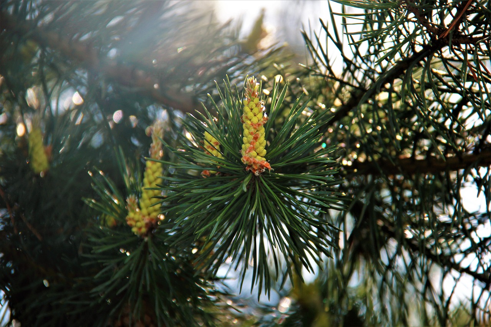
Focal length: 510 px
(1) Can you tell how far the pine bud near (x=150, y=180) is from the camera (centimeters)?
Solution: 23.6
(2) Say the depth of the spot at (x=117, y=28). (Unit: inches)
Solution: 12.0
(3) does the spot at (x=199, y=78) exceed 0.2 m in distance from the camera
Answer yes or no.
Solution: yes
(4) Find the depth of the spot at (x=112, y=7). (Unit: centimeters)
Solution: 30.3
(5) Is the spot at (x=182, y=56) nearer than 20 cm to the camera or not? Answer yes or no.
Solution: no
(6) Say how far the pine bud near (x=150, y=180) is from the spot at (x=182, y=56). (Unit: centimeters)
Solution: 12.3
